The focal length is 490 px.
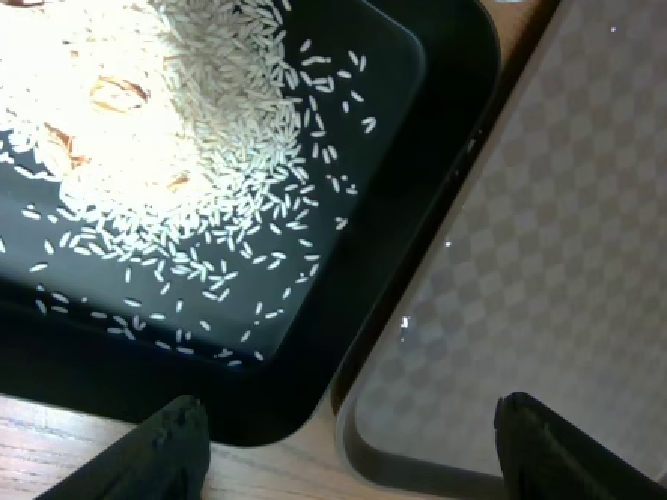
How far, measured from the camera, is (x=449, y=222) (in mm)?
231

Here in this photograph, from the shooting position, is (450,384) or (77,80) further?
(450,384)

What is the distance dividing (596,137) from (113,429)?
0.889 ft

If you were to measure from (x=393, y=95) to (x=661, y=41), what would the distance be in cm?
14.1

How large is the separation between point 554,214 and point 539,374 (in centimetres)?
9.9

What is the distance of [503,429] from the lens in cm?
8.9

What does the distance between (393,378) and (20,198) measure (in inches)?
7.32

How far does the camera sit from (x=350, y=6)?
187mm

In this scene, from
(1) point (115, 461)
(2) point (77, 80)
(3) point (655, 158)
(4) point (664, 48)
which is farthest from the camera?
(3) point (655, 158)

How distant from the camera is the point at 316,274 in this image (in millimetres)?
223

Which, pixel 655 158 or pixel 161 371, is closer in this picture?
pixel 161 371

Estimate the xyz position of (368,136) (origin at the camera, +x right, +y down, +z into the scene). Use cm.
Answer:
(1.5, -4.8, 20.8)

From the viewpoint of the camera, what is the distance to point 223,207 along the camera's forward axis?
0.662 ft

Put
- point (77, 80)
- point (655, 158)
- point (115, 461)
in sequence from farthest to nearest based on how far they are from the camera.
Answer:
1. point (655, 158)
2. point (77, 80)
3. point (115, 461)

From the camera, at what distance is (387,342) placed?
247 mm

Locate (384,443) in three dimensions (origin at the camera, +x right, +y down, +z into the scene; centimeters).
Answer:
(2.8, 10.7, 27.0)

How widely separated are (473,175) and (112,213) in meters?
0.156

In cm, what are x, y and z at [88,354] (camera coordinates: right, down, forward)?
(-9.8, 4.2, 19.8)

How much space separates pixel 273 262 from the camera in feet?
0.709

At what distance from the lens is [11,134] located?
0.569 ft

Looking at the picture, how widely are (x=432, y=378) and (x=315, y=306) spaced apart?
3.39 inches

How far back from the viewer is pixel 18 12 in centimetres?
16.2
